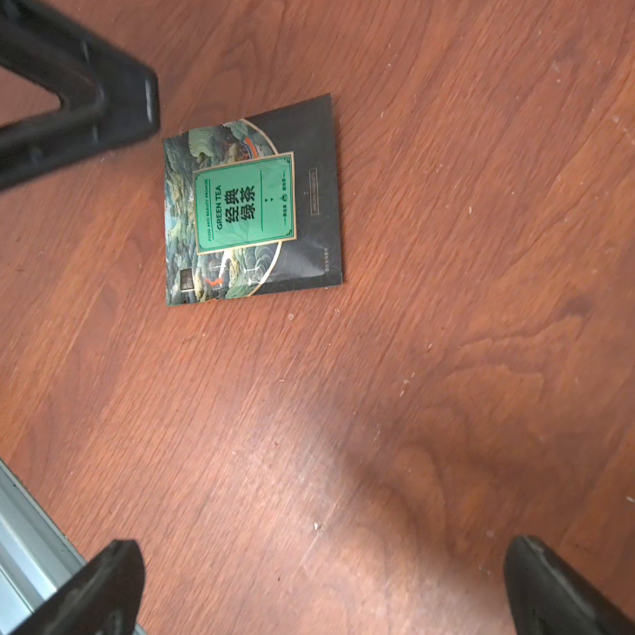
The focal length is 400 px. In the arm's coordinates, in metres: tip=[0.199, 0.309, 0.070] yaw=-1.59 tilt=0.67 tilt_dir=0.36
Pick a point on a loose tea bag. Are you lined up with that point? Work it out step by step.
Loose tea bag: pixel (253, 201)
Spot straight below the gripper: (375, 501)
Offset right in the picture ~ -0.054 m
Offset up in the picture ~ 0.120 m
Picture right, in the arm's axes = (cos(yaw), sin(yaw)) = (cos(-1.59), sin(-1.59)) = (-0.019, -1.000)
Picture up, in the arm's axes = (-sin(yaw), cos(yaw)) = (1.000, -0.019)
Move = offset right * picture right + offset up * picture up = -0.054 * (-0.019, -1.000) + 0.120 * (1.000, -0.019) = (0.121, 0.052) m
Target = tip + move = (0.199, 0.309) + (0.121, 0.052) = (0.320, 0.361) m
Length of the move = sqrt(0.121**2 + 0.052**2) = 0.132 m
Lined up (within 0.02 m)? 0.132 >= 0.02, so no
